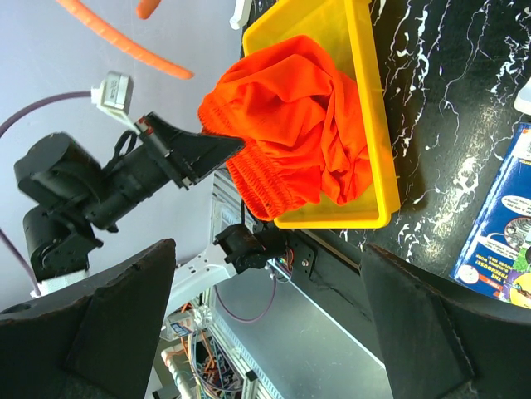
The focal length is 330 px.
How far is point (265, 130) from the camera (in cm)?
41.1
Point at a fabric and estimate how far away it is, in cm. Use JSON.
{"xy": [284, 99], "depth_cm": 41.5}
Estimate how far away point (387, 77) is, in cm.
45.9
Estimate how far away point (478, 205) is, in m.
0.393
